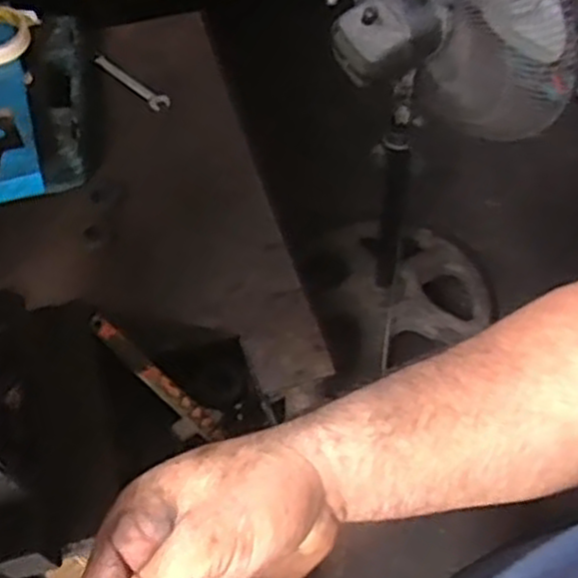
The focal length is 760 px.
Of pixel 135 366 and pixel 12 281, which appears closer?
pixel 135 366

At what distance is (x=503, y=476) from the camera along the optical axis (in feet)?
1.22

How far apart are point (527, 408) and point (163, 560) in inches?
7.36

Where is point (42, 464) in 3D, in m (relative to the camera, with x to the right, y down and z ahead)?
(-0.132, 0.094, 0.404)

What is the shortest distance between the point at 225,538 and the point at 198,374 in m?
0.22

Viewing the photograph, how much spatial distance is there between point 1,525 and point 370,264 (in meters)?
1.45

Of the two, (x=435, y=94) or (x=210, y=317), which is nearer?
(x=210, y=317)

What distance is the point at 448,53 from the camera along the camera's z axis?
117.1 centimetres

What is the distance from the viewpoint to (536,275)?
191.5 centimetres

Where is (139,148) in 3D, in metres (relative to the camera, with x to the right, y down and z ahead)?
(-0.188, -0.176, 0.949)

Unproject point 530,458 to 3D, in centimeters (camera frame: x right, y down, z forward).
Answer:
(11.9, 8.4, 37.4)

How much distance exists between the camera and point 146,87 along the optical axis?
1.02 m

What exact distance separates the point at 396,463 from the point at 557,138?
80.54 inches

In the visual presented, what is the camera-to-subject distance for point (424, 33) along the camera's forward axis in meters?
1.07

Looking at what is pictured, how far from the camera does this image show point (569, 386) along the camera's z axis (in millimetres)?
375

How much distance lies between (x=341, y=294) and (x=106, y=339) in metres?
1.25

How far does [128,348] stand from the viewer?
0.48 m

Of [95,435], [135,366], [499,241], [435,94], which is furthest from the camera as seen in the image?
[499,241]

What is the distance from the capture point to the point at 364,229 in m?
1.89

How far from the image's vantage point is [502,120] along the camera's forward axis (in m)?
1.22

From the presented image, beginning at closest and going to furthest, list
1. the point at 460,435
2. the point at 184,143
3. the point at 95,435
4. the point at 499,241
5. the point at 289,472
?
the point at 289,472, the point at 460,435, the point at 95,435, the point at 184,143, the point at 499,241

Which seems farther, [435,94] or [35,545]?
[435,94]

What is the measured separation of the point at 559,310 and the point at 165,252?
0.55 m
